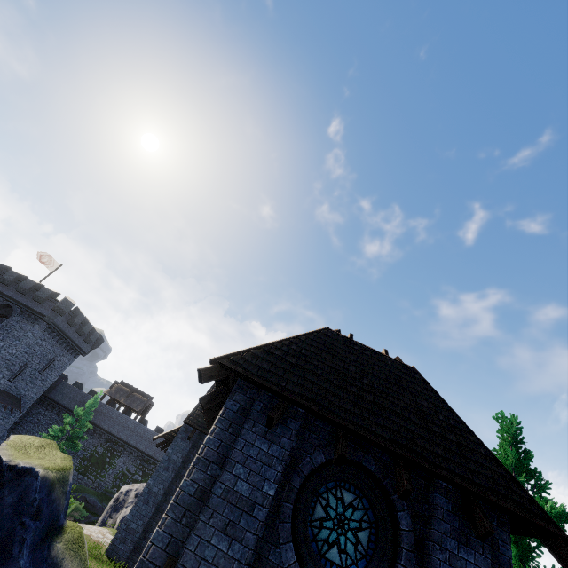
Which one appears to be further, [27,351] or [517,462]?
[27,351]

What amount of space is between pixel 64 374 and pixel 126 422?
15712mm

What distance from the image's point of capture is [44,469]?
15.5 ft

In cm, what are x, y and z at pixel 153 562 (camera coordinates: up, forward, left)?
(-429, 438, 202)

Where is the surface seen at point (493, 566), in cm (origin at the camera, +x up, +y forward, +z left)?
(-497, 499, -369)

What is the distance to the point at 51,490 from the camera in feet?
15.6

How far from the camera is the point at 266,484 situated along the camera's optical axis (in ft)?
16.5

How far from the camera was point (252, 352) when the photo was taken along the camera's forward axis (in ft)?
21.6

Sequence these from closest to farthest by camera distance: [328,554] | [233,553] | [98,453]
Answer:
[233,553] → [328,554] → [98,453]

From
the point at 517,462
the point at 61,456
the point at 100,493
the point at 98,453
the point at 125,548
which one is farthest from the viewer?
the point at 98,453

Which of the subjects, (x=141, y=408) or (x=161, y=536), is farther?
(x=141, y=408)

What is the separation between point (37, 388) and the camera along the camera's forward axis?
35812mm

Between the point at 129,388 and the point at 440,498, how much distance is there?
1940 inches

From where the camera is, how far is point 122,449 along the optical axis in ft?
126

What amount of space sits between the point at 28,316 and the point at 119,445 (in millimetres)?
20189

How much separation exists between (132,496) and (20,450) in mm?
20503

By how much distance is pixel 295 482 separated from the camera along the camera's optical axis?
5324 millimetres

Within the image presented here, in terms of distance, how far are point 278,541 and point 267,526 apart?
273mm

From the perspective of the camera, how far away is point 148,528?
13.3m

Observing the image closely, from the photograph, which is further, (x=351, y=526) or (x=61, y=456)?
(x=61, y=456)

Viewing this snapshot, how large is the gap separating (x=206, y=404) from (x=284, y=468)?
238cm

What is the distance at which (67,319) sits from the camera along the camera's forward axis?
34875 mm

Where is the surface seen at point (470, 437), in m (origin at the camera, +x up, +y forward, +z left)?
(-3.59, 6.62, -4.36)
